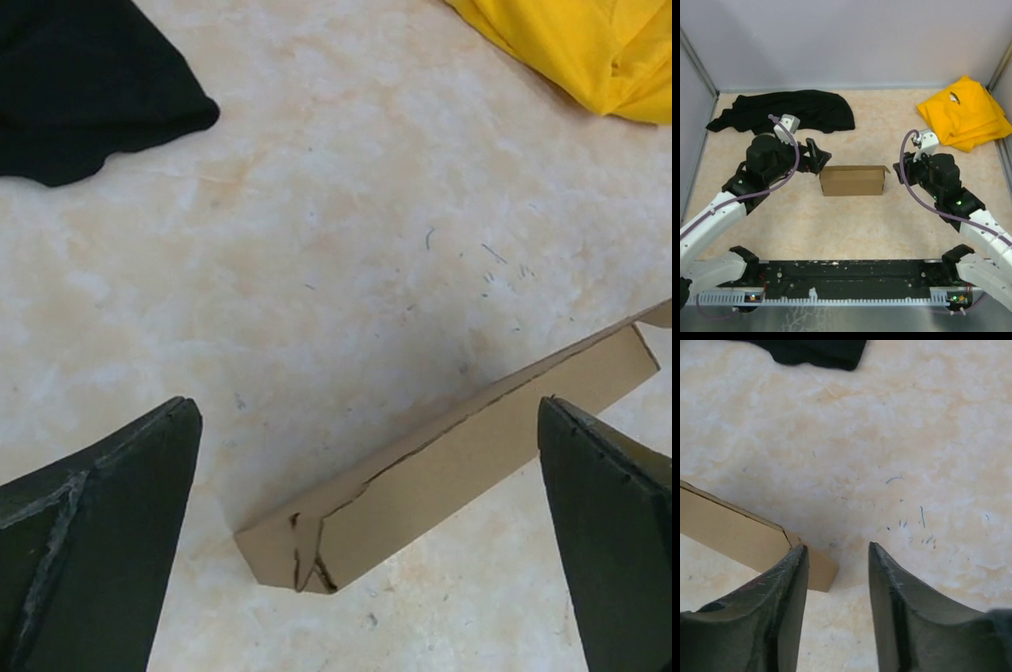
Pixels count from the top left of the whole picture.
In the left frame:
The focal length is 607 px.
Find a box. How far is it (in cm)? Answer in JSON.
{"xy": [465, 448], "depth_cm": 24.5}
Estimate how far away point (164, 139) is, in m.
0.398
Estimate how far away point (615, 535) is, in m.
0.102
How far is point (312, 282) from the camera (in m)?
0.402
